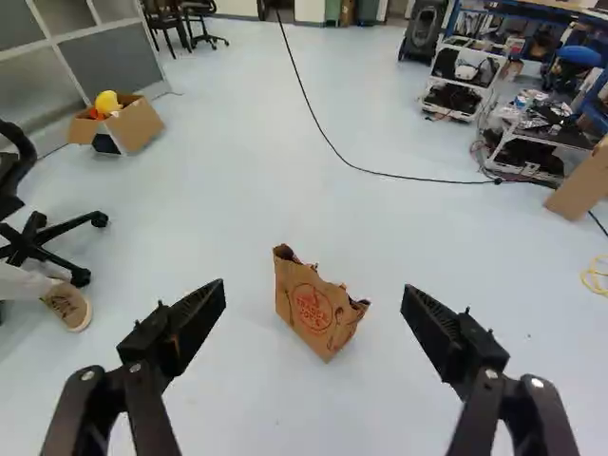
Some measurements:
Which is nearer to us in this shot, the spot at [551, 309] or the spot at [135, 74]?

spot at [551, 309]

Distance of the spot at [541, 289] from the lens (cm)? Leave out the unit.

109.7

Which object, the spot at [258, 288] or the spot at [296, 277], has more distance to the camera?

spot at [258, 288]

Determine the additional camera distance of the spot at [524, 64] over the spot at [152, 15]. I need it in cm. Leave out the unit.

101.1

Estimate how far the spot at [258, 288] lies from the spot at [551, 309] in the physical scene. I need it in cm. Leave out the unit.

137.6

